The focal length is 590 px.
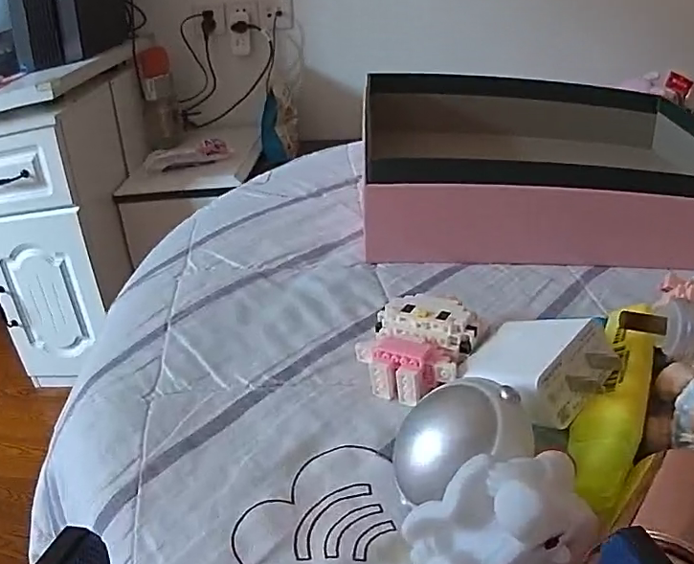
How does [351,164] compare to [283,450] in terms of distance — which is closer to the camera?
[283,450]

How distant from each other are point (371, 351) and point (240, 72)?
53.55 inches

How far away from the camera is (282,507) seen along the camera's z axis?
0.596 ft

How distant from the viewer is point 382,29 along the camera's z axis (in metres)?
1.392

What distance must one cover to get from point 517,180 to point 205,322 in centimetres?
17.3

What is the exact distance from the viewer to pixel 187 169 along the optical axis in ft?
4.159

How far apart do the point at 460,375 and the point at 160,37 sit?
4.765 ft

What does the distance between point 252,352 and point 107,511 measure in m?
0.095

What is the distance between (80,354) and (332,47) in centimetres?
96.5

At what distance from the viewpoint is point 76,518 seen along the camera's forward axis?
0.193 metres

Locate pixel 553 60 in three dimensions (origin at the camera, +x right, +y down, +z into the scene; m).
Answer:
(0.530, -0.589, 1.398)

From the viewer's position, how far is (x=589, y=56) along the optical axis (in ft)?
4.539

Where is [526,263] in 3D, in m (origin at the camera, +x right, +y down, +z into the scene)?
(0.100, -0.012, 0.321)

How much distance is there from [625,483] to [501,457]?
4.7 centimetres

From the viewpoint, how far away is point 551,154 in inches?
18.69

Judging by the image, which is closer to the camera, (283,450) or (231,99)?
(283,450)

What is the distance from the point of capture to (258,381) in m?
0.237

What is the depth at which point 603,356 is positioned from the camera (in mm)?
195

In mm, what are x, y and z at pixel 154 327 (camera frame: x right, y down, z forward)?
(-92, 21, 272)

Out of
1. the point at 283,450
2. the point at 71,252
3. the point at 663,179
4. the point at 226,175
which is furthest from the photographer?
the point at 226,175

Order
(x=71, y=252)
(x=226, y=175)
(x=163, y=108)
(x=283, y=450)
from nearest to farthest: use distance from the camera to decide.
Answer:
(x=283, y=450), (x=71, y=252), (x=226, y=175), (x=163, y=108)

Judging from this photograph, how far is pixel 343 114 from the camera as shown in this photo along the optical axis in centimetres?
150.7

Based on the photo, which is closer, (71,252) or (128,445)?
(128,445)
